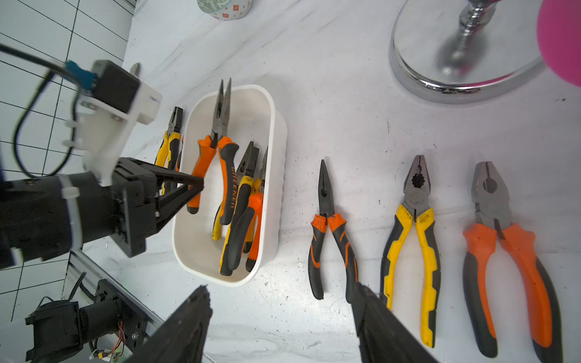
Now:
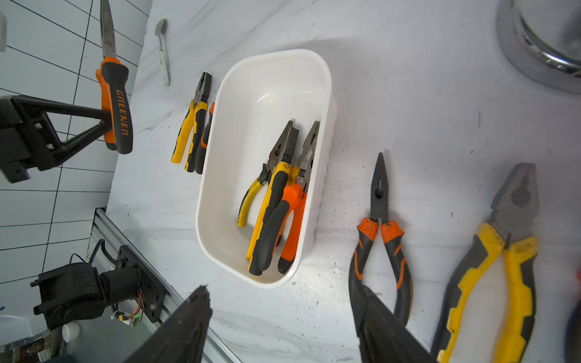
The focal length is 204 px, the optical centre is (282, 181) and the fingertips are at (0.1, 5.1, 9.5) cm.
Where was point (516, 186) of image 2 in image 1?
[414, 173]
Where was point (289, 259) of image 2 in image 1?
[254, 257]
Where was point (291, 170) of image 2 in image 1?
[254, 182]
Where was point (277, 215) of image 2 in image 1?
[243, 221]
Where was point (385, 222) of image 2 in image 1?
[330, 215]
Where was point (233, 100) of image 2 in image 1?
[199, 129]
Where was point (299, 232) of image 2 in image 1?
[259, 231]
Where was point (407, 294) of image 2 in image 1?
[353, 271]
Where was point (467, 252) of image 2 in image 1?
[392, 230]
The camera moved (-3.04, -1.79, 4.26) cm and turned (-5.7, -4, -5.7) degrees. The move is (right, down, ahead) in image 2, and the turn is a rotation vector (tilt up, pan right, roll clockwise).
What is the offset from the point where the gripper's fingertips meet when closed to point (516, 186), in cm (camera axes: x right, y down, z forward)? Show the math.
Match in image 1: (414, 173)
Lens distortion: small
Corrected for the turn = (414, 173) rotated by (5.7, 4, 5.7) degrees = (437, 166)
Shift in x = 437 - 516 = -79 px
Pixels from centre = 437 - 282 = 155 px
Depth = (focal length * move right - pixels from centre * move ahead) / shift = (204 * (-3.04) - 155 * 4.26) / (-79) = (-620.16 - 660.3) / (-79) = -1280.46 / (-79) = 16.2 cm
Right of the camera: about 18.8 cm
Down from the camera: about 0.4 cm
Offset = (right, down, depth) - fingertips = (18.8, 0.4, 16.2) - (0.1, 5.1, 9.5) = (18.7, -4.7, 6.7) cm
Would the fingertips close on that exact spot? no
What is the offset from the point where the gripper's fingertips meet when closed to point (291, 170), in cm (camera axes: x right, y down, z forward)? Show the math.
Match in image 1: (254, 182)
Lens distortion: small
Corrected for the turn = (254, 182) rotated by (5.7, 4, 5.7) degrees = (269, 160)
Shift in x = 269 - 291 = -22 px
Pixels from centre = 269 - 282 = -13 px
Depth = (focal length * move right - pixels from centre * move ahead) / shift = (204 * (-3.04) - (-13) * 4.26) / (-22) = (-620.16 - (-55.38)) / (-22) = -564.78 / (-22) = 25.7 cm
Right of the camera = (x - centre x) * depth / focal length = (291 - 282) * 25.7 / 204 = 1.1 cm
Down from the camera = (y - centre y) * depth / focal length = (170 - 181) * 25.7 / 204 = -1.4 cm
Offset = (right, down, depth) - fingertips = (1.1, -1.4, 25.7) - (0.1, 5.1, 9.5) = (1.0, -6.5, 16.2) cm
Would the fingertips close on that exact spot? no
